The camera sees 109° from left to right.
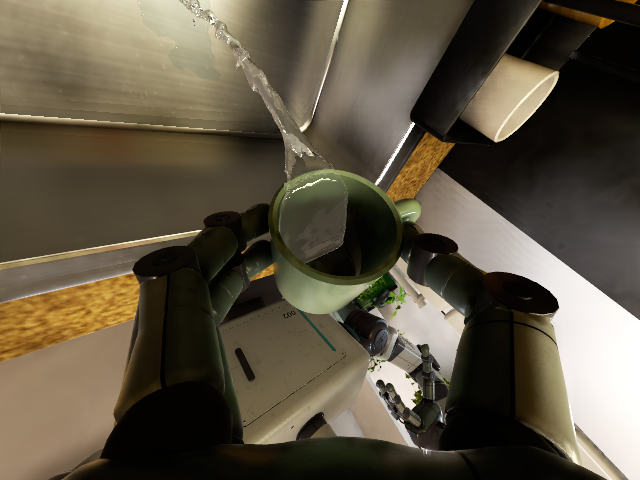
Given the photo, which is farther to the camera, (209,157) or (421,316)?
(421,316)

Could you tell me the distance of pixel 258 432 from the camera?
1.203 ft

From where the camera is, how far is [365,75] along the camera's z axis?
30.2cm

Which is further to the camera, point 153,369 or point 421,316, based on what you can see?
point 421,316

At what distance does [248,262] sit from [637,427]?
0.568 metres

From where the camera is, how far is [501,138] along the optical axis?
0.255m

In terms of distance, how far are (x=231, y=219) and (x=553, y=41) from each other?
1.364 feet

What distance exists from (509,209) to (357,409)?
171.2cm

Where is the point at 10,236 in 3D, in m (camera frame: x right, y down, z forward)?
(-0.218, -0.002, 0.160)

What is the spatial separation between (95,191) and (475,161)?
519mm

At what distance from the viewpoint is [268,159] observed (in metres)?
0.336

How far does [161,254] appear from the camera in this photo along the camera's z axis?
7.5cm

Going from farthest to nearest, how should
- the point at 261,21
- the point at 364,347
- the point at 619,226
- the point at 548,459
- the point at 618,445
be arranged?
the point at 364,347, the point at 618,445, the point at 619,226, the point at 261,21, the point at 548,459

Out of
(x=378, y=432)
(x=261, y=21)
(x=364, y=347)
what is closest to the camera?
(x=261, y=21)

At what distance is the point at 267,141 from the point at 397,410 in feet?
1.771

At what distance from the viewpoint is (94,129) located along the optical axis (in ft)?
0.816

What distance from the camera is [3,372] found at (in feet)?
3.865

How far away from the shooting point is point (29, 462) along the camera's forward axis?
3.366 ft

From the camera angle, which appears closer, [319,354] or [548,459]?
[548,459]

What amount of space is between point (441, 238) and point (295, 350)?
480mm

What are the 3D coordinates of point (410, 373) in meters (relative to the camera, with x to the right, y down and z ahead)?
(0.313, 0.461, 0.785)

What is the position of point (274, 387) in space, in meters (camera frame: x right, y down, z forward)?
(-0.086, 0.278, 0.429)

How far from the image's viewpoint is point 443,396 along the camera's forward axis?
0.641m
